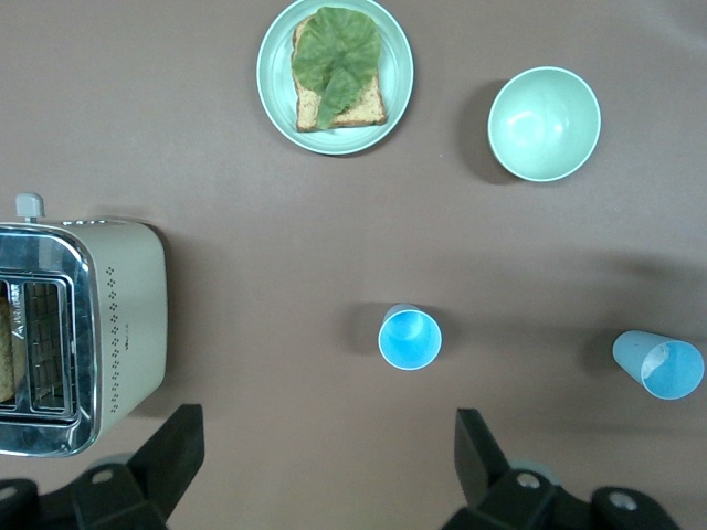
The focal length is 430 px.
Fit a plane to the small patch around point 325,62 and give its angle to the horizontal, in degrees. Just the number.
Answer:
6
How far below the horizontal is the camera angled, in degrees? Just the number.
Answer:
82
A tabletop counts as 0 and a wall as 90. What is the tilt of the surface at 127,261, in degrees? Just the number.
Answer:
90
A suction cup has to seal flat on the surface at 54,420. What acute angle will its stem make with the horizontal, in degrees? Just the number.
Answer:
76
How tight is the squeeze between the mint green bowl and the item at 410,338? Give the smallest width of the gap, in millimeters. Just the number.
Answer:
209
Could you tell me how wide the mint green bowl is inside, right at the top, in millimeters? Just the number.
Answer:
120
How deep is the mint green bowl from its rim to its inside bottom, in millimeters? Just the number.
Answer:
41
